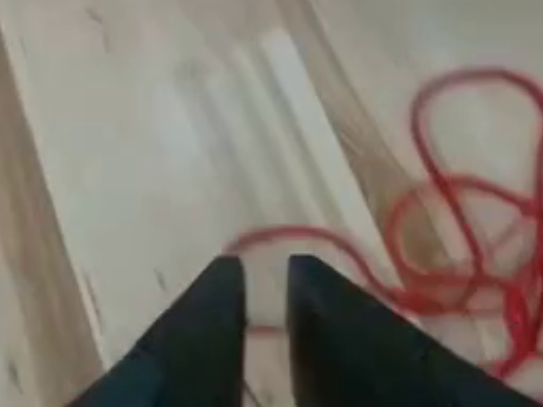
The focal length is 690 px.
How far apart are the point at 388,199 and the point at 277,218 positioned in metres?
0.033

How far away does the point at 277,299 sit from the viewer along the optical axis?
199 millimetres

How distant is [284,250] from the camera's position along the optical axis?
0.202m

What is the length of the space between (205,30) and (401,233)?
0.088 m

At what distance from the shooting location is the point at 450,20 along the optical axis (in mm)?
220

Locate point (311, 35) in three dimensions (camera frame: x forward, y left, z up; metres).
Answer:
(0.219, -0.012, 0.053)

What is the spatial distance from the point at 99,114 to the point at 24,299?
0.199 ft

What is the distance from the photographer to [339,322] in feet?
0.268

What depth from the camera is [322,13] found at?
0.220 metres

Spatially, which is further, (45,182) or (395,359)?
(45,182)

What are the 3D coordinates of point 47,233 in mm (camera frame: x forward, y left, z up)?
(203, 67, -9)

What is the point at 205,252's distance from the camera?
0.202m

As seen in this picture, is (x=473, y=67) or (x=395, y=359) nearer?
(x=395, y=359)

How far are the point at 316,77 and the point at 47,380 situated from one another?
0.120m

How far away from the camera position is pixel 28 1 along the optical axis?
221 millimetres

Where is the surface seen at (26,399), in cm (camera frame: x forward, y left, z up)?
(19.1, 6.9, -5.5)

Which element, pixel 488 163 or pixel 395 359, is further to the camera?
pixel 488 163

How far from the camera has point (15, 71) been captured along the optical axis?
0.215 m

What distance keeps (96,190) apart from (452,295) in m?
0.107

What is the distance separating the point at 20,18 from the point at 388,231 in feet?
0.449

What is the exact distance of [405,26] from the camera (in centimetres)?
21.9
